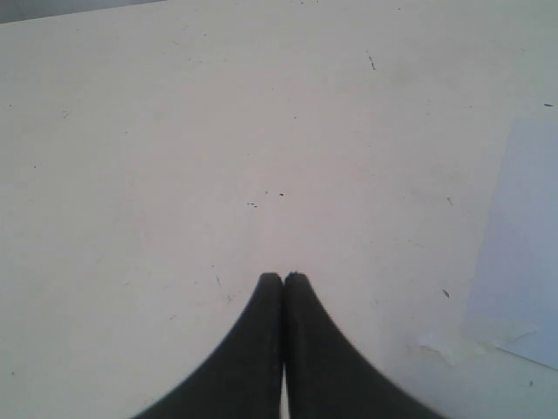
Say the depth of the spot at pixel (142,120). Tell me briefly.
0.431 meters from the camera.
Say the depth of the spot at pixel (98,216). Tell me briefly.
0.337 meters from the camera.
Say the depth of the spot at pixel (397,266). Tell me briefly.
0.269 meters from the camera.
Say the depth of the spot at pixel (525,398). Tell me briefly.
0.206 meters from the camera.
Say the depth of the spot at pixel (545,360). Tell me briefly.
0.217 meters from the camera.
